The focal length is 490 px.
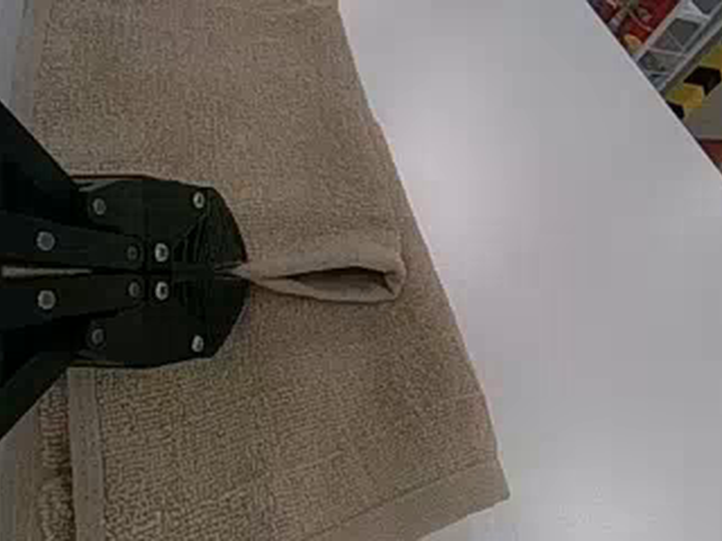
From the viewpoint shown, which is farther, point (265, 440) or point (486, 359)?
point (486, 359)

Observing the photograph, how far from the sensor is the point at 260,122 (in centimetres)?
26.9

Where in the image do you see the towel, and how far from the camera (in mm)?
[310, 406], 197 mm

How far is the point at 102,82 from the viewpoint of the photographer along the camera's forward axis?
0.26 m

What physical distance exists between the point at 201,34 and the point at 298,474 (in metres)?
0.25

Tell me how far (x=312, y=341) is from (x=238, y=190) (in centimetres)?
8.6

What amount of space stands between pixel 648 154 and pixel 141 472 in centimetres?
43.8

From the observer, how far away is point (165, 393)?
188 mm

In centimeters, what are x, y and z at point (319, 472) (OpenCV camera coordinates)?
(-1.5, 7.5, 18.5)

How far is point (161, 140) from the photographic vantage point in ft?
0.81

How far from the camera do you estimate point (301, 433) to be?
19.1 cm

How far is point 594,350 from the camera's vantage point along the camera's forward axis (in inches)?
10.99

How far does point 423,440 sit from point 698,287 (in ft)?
0.87

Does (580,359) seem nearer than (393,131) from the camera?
Yes

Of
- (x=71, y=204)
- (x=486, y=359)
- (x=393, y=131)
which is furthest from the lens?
(x=393, y=131)

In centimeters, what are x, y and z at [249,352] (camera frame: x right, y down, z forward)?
(-4.4, 3.3, 20.2)

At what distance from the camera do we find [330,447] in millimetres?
191

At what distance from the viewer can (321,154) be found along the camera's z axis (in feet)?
0.88
